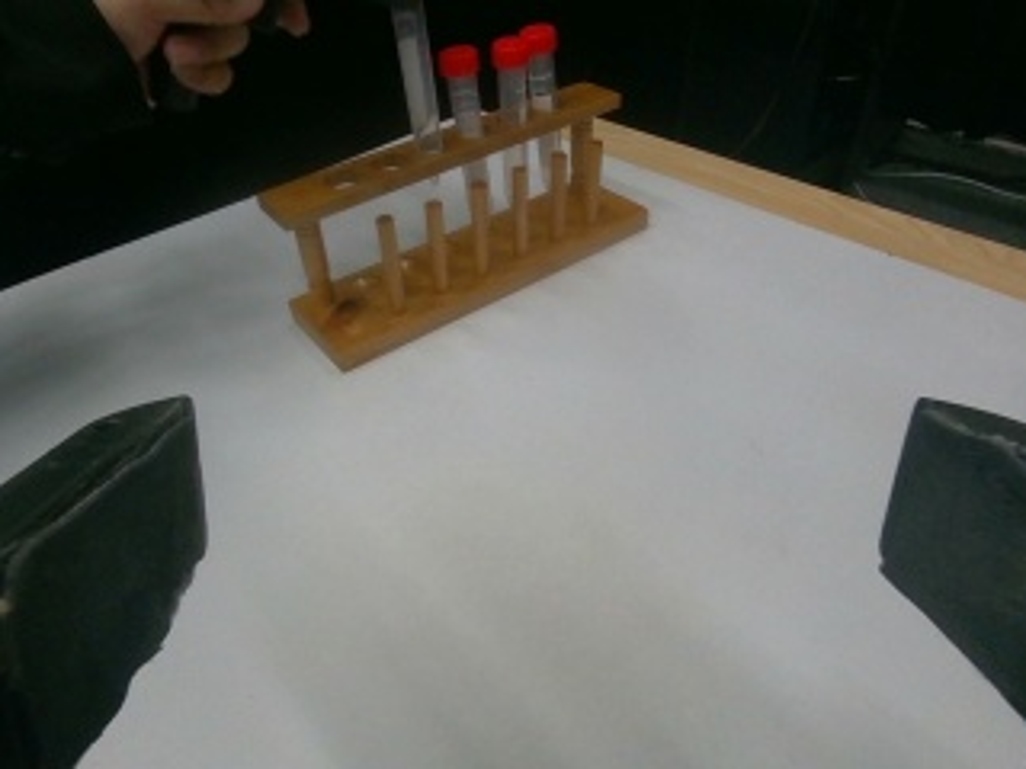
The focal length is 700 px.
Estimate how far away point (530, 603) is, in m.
0.273
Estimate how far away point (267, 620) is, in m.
0.274
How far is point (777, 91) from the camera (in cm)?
145.6
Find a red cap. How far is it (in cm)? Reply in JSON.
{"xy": [460, 59], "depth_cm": 38.2}
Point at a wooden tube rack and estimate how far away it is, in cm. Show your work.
Location: (370, 312)
Opposite edges: (438, 156), (490, 300)
Size in the image = √((490 - 438)² + (300 - 156)²) = 153 px
Real size ≈ 8.9 cm
Depth = focal length × real size / size in the image = 700 × 8.9 / 153 = 40.7 cm
